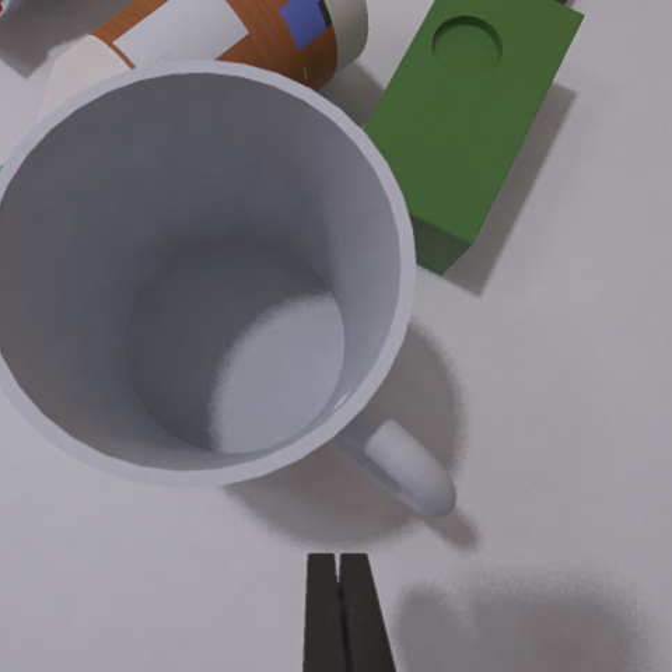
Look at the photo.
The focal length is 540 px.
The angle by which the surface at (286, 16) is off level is 36 degrees.
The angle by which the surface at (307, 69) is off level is 74 degrees.
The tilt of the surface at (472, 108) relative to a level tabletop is 0 degrees.
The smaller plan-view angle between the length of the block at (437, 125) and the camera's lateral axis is 63 degrees.
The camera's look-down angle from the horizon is 78 degrees.
